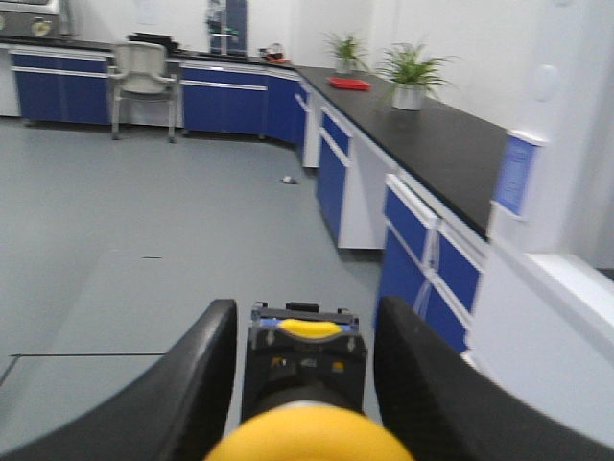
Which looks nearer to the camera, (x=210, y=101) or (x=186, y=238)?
(x=186, y=238)

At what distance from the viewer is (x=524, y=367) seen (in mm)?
668

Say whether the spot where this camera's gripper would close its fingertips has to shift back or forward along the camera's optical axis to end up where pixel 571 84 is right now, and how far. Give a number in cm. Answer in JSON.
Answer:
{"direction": "forward", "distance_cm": 46.0}

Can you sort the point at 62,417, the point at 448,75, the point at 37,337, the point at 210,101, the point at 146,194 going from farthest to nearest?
1. the point at 210,101
2. the point at 146,194
3. the point at 448,75
4. the point at 37,337
5. the point at 62,417

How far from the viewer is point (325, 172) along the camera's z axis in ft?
9.32

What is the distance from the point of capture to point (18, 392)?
4.847ft

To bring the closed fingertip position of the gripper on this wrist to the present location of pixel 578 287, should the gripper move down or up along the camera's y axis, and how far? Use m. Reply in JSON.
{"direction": "down", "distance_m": 0.056}

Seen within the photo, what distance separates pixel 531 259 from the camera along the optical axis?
645mm

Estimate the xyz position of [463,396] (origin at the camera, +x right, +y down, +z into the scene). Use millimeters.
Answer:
(25, 29, 76)

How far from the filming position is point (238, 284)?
7.234ft

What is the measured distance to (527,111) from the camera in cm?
66.1

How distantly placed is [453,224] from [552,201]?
20.12 inches

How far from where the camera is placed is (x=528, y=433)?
6.5cm

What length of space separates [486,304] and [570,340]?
0.651ft

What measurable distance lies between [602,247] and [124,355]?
153.0 cm

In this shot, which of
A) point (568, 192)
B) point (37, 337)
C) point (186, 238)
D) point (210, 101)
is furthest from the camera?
point (210, 101)

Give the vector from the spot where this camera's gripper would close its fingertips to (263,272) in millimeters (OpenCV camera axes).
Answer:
(-212, 253, 2223)

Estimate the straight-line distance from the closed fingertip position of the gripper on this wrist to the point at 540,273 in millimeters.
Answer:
588

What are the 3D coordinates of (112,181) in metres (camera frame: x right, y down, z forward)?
(-1.357, -0.232, 3.348)

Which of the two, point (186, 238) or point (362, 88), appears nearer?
point (186, 238)

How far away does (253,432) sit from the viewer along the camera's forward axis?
0.08 meters

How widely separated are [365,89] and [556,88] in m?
2.72

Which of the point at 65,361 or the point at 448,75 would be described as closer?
the point at 65,361

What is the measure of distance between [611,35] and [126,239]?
2397 millimetres

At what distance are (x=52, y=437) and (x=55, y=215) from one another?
9.861 feet

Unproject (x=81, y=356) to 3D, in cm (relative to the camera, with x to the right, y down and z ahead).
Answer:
(-77.8, 49.1, 165.5)

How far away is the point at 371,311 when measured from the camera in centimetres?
210.5
